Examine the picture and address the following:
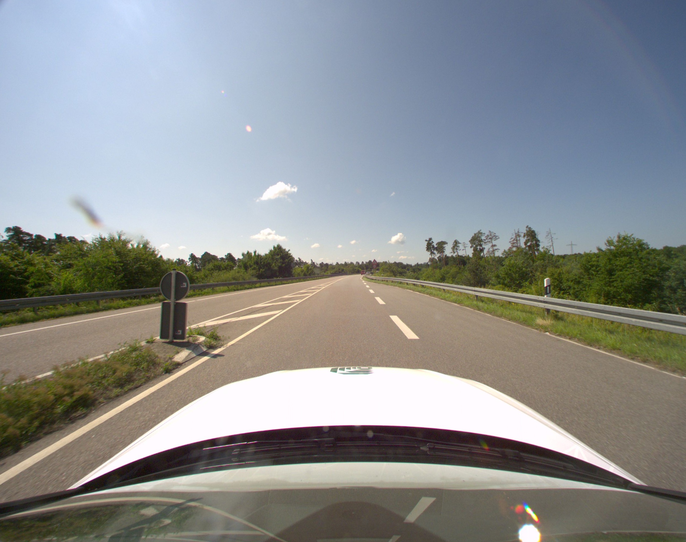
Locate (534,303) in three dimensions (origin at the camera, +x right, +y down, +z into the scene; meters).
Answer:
(5.46, 0.99, 7.50)

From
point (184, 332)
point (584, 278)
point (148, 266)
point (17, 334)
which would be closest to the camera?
point (184, 332)

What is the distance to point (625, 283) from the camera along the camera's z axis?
22.2m

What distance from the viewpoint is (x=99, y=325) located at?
7445 millimetres

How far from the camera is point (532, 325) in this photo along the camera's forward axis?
6816 millimetres

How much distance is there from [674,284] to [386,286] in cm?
2270

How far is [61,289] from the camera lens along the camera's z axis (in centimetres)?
1162

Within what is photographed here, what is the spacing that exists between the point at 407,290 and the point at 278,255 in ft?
97.4

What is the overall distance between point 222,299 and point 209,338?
32.7 feet

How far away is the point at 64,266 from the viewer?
655 inches

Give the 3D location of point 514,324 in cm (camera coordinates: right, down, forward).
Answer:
(469, 151, 720)

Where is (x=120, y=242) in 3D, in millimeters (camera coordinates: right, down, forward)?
(-14862, -1770, 16769)

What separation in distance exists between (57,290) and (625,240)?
41093 mm

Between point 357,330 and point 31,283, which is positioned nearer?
point 357,330

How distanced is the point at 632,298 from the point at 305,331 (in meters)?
30.4

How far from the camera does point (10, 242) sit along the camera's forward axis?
1288 cm

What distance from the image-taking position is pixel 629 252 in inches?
935

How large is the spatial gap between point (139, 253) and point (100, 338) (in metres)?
13.6

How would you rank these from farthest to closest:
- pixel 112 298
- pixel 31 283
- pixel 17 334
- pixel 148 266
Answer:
pixel 148 266 → pixel 31 283 → pixel 112 298 → pixel 17 334

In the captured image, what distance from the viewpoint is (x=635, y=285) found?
21915mm

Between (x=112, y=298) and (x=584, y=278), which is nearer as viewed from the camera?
(x=112, y=298)

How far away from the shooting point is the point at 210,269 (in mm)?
46982
